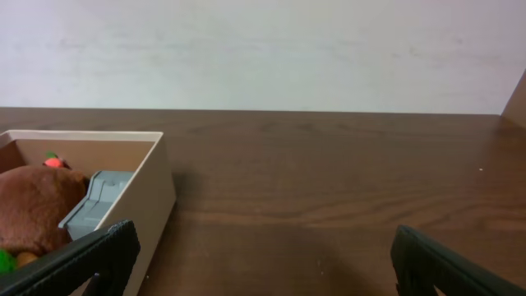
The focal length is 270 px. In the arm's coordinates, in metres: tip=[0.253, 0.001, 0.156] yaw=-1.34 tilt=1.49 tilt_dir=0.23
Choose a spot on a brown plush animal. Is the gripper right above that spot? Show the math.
Brown plush animal: pixel (43, 190)
Where the gripper would land: below the picture
Error right in the picture ≈ -0.211 m
Error up in the picture ≈ 0.131 m
Picture right, in the arm's axes = (cos(yaw), sin(yaw)) = (cos(-1.34), sin(-1.34)) = (0.229, -0.973)
Picture up, in the arm's axes = (-sin(yaw), cos(yaw)) = (0.973, 0.229)
Move = error right × picture right + error up × picture up = -0.211 × (0.229, -0.973) + 0.131 × (0.973, 0.229) = (0.079, 0.235) m
Target = tip + move = (0.253, 0.001) + (0.079, 0.235) = (0.332, 0.236) m
Length of the move = √(0.079² + 0.235²) = 0.248 m
Lined up (within 0.02 m)? 0.248 ≥ 0.02, so no
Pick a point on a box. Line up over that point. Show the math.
Box: pixel (95, 151)
Where the gripper would land: below the picture
Error right in the picture ≈ -0.198 m
Error up in the picture ≈ 0.202 m
Picture right, in the arm's axes = (cos(yaw), sin(yaw)) = (cos(-1.34), sin(-1.34)) = (0.229, -0.973)
Picture up, in the arm's axes = (-sin(yaw), cos(yaw)) = (0.973, 0.229)
Move = error right × picture right + error up × picture up = -0.198 × (0.229, -0.973) + 0.202 × (0.973, 0.229) = (0.151, 0.239) m
Target = tip + move = (0.253, 0.001) + (0.151, 0.239) = (0.404, 0.240) m
Length of the move = √(0.151² + 0.239²) = 0.283 m
Lined up before moving (within 0.02 m)? 0.283 ≥ 0.02, so no
